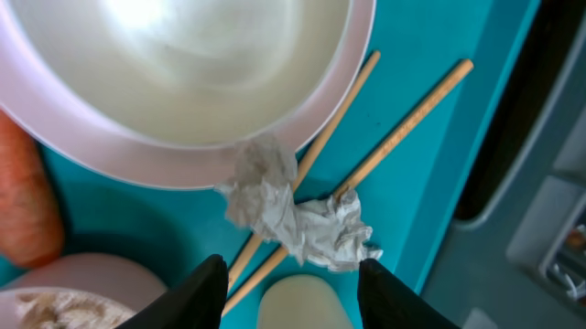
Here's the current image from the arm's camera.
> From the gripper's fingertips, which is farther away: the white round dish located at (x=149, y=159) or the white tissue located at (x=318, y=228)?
the white round dish
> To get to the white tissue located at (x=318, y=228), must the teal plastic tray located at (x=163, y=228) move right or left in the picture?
right
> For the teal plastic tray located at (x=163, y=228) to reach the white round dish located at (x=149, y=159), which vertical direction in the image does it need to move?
up
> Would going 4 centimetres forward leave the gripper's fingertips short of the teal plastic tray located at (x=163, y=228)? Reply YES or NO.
YES
